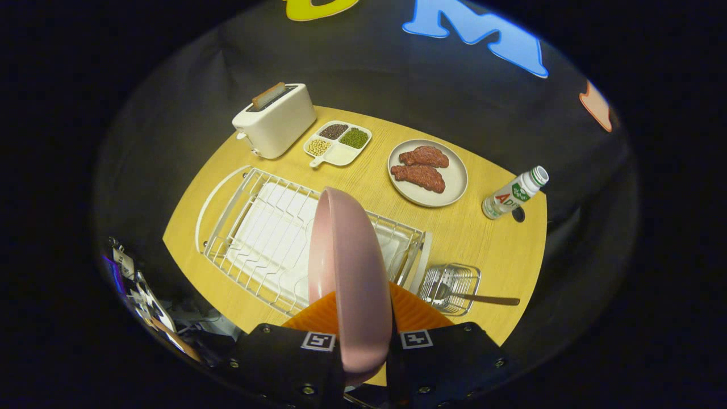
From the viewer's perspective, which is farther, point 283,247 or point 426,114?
point 426,114

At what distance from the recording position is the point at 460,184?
0.41 m

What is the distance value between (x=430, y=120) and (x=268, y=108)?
445mm

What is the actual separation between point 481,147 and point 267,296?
72.0 cm

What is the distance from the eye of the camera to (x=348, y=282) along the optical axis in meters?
0.08

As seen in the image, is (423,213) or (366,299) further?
(423,213)

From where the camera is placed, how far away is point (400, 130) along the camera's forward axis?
0.50 metres

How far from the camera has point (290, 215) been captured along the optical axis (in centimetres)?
37.3

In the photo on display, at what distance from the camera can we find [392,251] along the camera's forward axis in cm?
34.9

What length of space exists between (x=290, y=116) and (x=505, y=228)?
0.63 meters

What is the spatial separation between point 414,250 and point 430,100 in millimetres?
455

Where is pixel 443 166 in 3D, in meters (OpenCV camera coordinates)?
(0.185, -0.131, 0.427)

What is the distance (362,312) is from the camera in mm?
74

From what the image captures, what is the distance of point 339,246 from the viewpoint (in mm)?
93

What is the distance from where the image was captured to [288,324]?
0.251 feet

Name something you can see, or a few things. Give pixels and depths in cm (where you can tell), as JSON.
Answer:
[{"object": "wooden table", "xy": [494, 243], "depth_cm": 35.8}, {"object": "spoon", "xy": [483, 298], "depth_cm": 19.7}, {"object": "tilted bottle", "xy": [513, 192], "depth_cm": 28.1}, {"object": "white wire dish rack", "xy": [255, 228]}, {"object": "small wire basket", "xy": [452, 286]}, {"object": "white toaster", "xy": [276, 122], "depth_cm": 35.1}]

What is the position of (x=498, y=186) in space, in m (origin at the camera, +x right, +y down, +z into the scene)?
(0.365, -0.084, 0.429)

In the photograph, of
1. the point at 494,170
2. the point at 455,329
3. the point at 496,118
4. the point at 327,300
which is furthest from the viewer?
the point at 494,170
